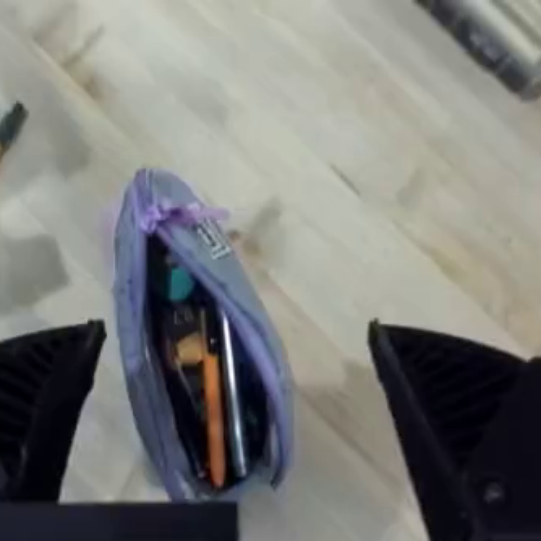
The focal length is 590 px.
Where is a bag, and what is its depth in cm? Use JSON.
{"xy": [175, 250], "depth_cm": 34.6}
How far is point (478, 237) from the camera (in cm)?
43.4
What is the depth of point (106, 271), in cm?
43.3
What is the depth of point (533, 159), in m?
0.441
